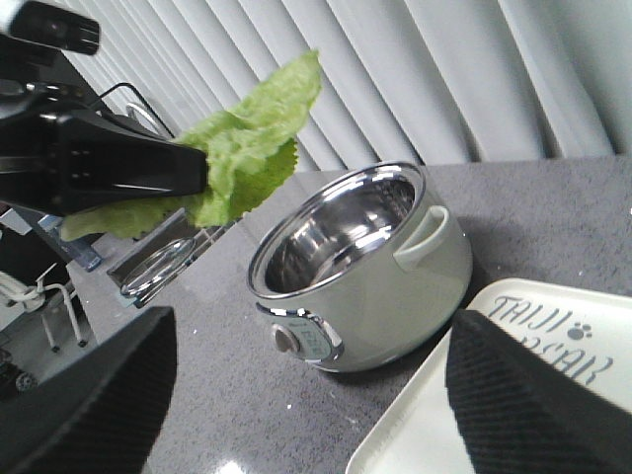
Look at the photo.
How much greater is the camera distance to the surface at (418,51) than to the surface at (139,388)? 64.3 centimetres
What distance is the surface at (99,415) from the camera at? 7.8 centimetres
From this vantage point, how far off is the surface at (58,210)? 25.3 centimetres
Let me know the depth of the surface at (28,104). 25.2 centimetres
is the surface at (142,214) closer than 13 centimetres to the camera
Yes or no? no
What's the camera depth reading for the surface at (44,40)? 28.3 centimetres
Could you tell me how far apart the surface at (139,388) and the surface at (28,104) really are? 21.5 centimetres
